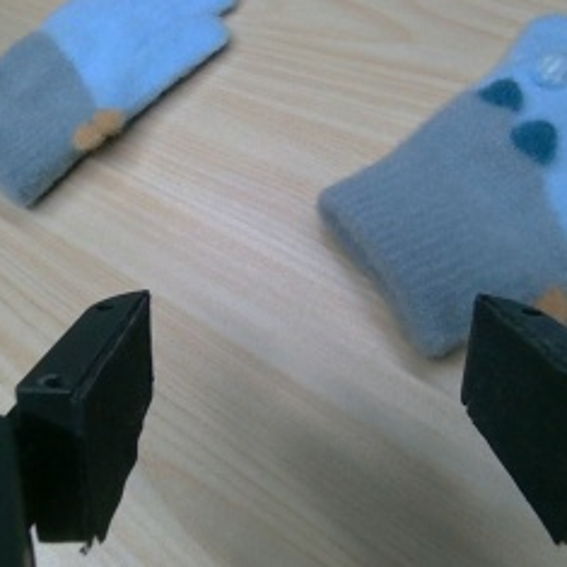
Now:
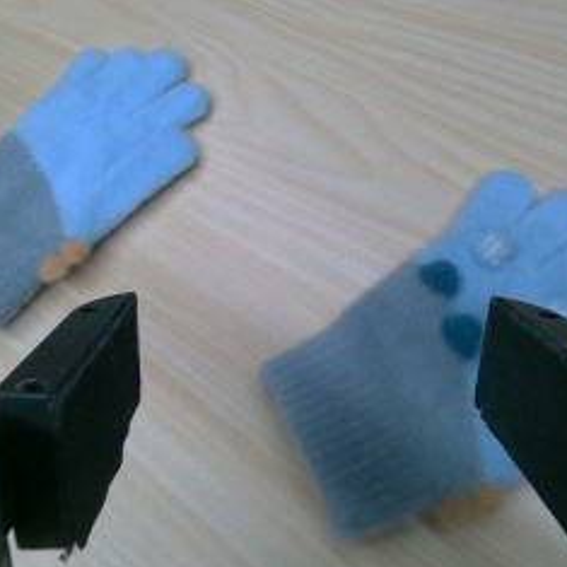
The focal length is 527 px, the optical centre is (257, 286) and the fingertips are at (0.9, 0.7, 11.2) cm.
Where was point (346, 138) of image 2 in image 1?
[380, 11]
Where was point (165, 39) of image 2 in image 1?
out of view
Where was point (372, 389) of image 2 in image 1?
[444, 199]
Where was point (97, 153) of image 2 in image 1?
[126, 39]
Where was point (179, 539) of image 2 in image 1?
[239, 381]
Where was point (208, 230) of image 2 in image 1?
[246, 101]
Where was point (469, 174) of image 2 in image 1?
[512, 27]
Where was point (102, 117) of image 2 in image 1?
[128, 11]
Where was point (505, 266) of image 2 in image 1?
out of view
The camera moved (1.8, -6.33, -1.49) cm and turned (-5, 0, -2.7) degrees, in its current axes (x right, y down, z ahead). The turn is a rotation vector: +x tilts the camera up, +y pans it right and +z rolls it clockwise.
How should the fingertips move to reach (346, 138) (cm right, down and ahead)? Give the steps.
Match in image 1: (380, 11)
Lens distortion: small
With the camera's turn undone = (380, 11) rotated by (5, 0, 2.7) degrees = (401, -44)
Parallax in y = -44 − 138 = -182 px
Pixels from centre = -44 − 286 = -330 px
Depth = (focal length × move down − pixels from centre × move ahead) ÷ parallax = (527 × (-6.33) − (-330) × (-1.49)) ÷ (-182) = (-3335.91 − 491.7) ÷ (-182) = -3827.61 ÷ (-182) = 21.0 cm
Right of the camera = (x − centre x) × depth ÷ focal length = (346 − 257) × 21.0 ÷ 527 = 3.5 cm
Down from the camera = (y − centre y) × depth ÷ focal length = (138 − 286) × 21.0 ÷ 527 = -5.9 cm
From the fingertips = (right, down, depth) − fingertips = (3.5, -5.9, 21.0) − (0.9, 0.7, 11.2) = (2.6, -6.6, 9.8) cm
Between the fingers? no
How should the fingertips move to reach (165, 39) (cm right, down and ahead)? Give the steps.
Match in image 1: out of view, so can't triangulate
Estimated depth ≈ 24.6 cm
Right of the camera = (x − centre x) × depth ÷ focal length = (165 − 257) × 24.6 ÷ 527 = -4.3 cm
Down from the camera = (y − centre y) × depth ÷ focal length = (39 − 286) × 24.6 ÷ 527 = -11.5 cm
From the fingertips = (right, down, depth) − fingertips = (-4.3, -11.5, 24.6) − (0.9, 0.7, 11.2) = (-5.2, -12.2, 13.4) cm
Between the fingers? no
